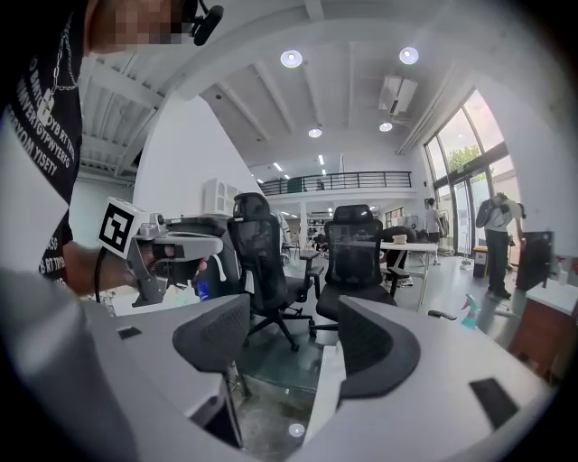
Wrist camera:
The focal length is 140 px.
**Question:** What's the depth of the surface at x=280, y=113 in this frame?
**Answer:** 482.5 cm

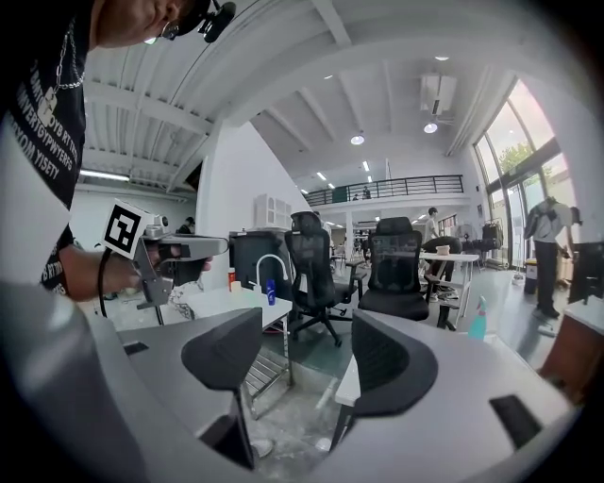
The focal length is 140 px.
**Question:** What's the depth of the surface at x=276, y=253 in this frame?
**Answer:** 137.3 cm

